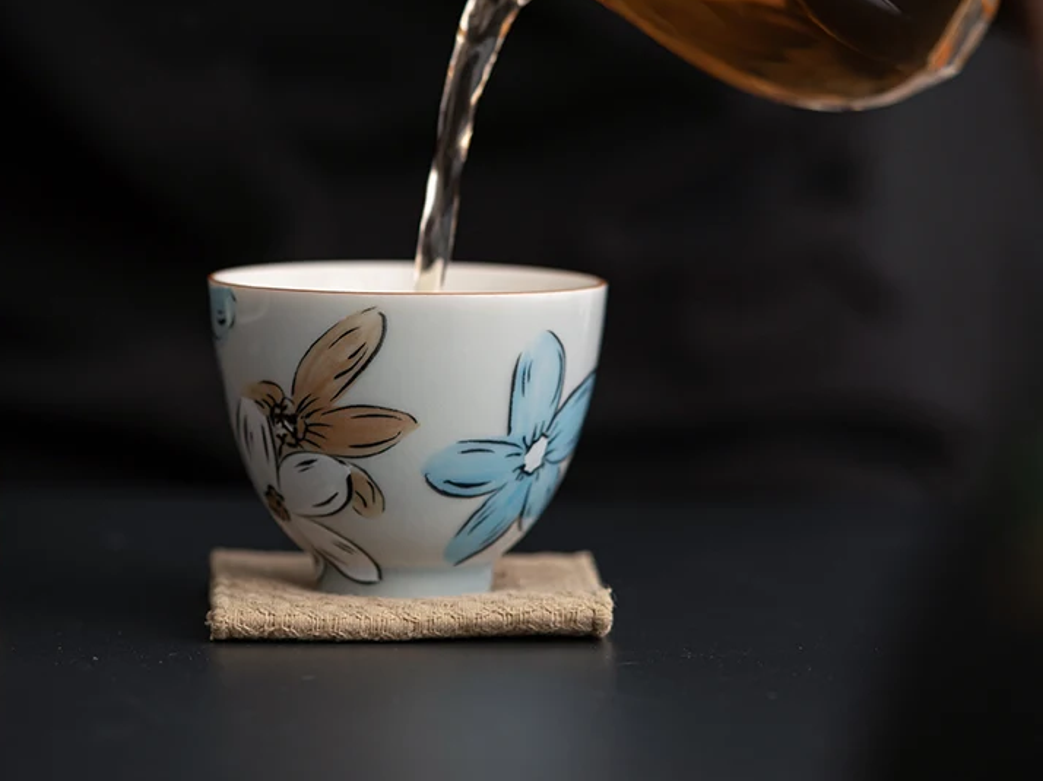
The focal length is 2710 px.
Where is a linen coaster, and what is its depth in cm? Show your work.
Position in the image: (403, 619)
Opposite edges: (209, 603), (612, 603)
Size in the image = 612 - 209 = 403 px
Physical size ≈ 7.4 cm
Distance from the camera = focal length · physical size / size in the image = 2710 · 7.4 / 403 = 49.8 cm
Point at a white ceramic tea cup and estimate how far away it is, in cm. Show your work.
Position in the image: (406, 410)
Opposite edges: (225, 399), (583, 418)
Size in the image = √((583 - 225)² + (418 - 399)²) = 359 px
Physical size ≈ 6.5 cm
Distance from the camera = focal length · physical size / size in the image = 2710 · 6.5 / 359 = 49.1 cm
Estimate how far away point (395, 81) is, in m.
0.644
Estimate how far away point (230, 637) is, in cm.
49.3
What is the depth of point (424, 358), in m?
0.486
